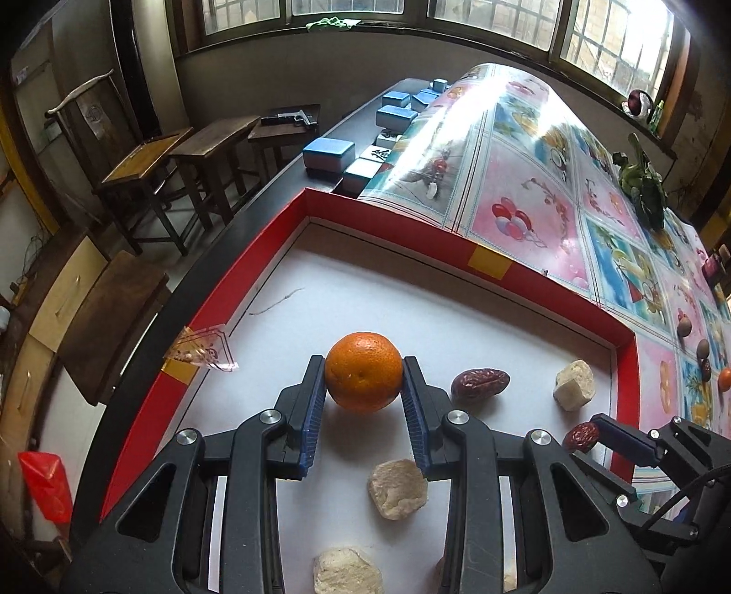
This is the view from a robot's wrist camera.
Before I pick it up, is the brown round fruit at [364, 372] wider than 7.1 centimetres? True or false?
false
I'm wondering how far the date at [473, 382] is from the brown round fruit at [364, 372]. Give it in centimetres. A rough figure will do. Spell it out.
six centimetres
